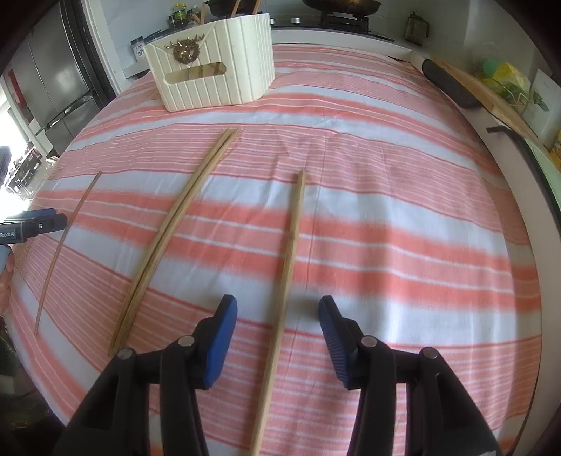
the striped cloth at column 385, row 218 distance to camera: 6in.
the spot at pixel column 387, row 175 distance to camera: 6in.
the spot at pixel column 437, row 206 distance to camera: 6in.
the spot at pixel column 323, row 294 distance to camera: 5in.
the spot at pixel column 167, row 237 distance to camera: 6in.
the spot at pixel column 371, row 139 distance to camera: 7in.
